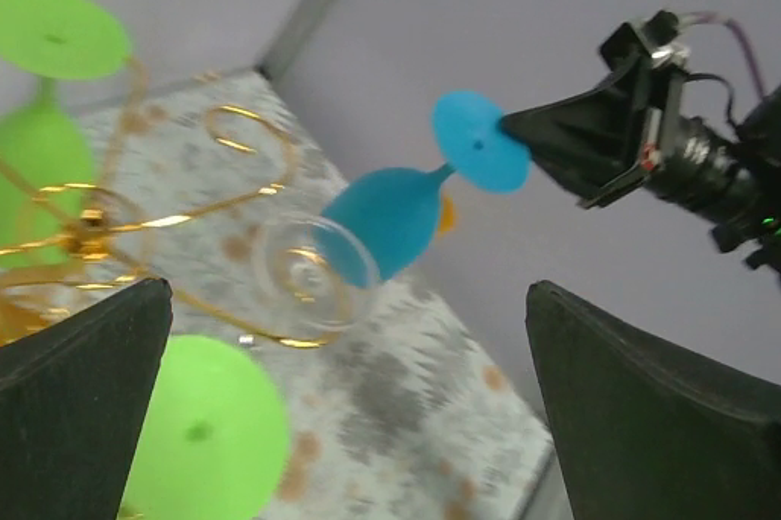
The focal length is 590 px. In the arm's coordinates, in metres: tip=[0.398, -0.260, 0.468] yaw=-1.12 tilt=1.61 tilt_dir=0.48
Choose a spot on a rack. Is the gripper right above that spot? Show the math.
Rack: pixel (99, 230)
Going straight down, the gripper lands at: (177, 431)
Error right in the picture ≈ -0.048 m
Error up in the picture ≈ 0.084 m
Picture right, in the arm's axes = (cos(yaw), sin(yaw)) = (cos(-1.12), sin(-1.12)) = (0.436, -0.900)
Picture up, in the arm's axes = (-sin(yaw), cos(yaw)) = (0.900, 0.436)
Move = error right × picture right + error up × picture up = -0.048 × (0.436, -0.900) + 0.084 × (0.900, 0.436) = (0.055, 0.080) m
Goal = tip + move = (0.398, -0.260) + (0.055, 0.080) = (0.453, -0.180) m
Distance to move = √(0.055² + 0.080²) = 0.097 m
Lined up (within 0.02 m)? 0.097 ≥ 0.02, so no
